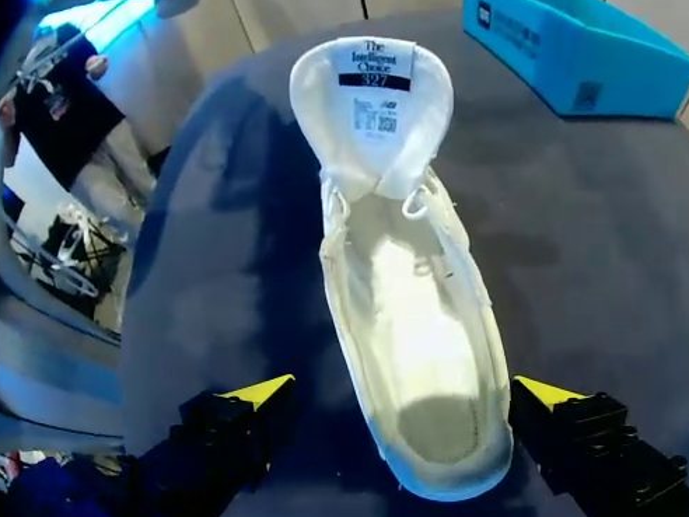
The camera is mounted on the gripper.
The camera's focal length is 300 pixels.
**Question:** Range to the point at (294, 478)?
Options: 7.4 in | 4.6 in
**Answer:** 7.4 in

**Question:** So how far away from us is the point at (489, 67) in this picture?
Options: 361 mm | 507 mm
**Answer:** 361 mm

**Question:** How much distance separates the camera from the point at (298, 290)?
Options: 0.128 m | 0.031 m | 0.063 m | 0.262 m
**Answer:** 0.262 m

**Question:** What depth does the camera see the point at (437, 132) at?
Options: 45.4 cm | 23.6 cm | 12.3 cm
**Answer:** 12.3 cm

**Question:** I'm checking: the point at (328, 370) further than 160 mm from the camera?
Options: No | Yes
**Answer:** Yes

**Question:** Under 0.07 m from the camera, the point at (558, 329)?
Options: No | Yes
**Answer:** No

